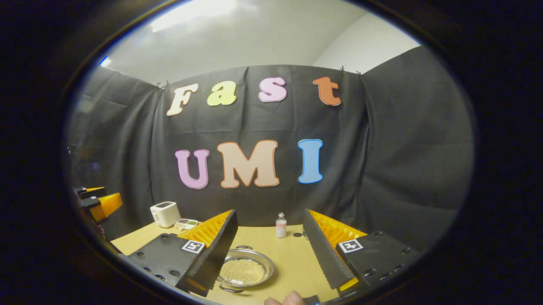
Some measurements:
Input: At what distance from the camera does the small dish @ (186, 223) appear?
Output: 27.3 in or so.
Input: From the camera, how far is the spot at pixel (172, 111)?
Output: Roughly 31.6 in.
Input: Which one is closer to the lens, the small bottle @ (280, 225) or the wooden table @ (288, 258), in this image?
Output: Pretty sure it's the wooden table.
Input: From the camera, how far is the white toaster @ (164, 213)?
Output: About 22.5 in from the camera.
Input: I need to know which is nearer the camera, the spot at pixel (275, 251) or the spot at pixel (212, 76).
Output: The spot at pixel (275, 251) is nearer the lens.
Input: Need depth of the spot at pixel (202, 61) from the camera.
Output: 48.0 in.
